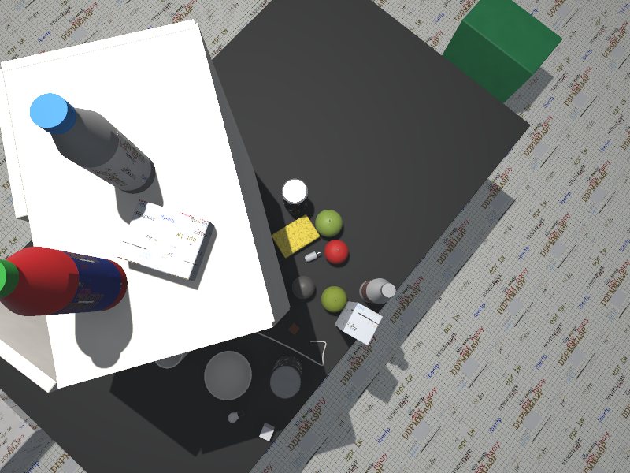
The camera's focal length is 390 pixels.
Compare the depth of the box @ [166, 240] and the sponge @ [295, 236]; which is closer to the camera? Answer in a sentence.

Out of the box @ [166, 240] and the sponge @ [295, 236], closest to the camera is the box.

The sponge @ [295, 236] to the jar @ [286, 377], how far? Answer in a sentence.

The sponge @ [295, 236] and the jar @ [286, 377] sit about 36.4 cm from each other.

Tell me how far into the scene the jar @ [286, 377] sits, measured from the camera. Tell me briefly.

The camera is separated from the jar @ [286, 377] by 87.2 cm.

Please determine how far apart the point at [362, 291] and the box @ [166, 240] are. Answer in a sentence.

The estimated distance from the box @ [166, 240] to the point at [362, 291] is 64.9 cm.

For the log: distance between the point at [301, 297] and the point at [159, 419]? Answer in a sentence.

The distance separating the point at [301, 297] and the point at [159, 419] is roughly 47.7 cm.

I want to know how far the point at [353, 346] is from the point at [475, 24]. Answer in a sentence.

Measured point to point, the point at [353, 346] and the point at [475, 24] are 147.0 cm apart.

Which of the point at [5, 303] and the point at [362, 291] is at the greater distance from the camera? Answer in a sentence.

Between the point at [5, 303] and the point at [362, 291], the object deeper in the scene is the point at [362, 291].

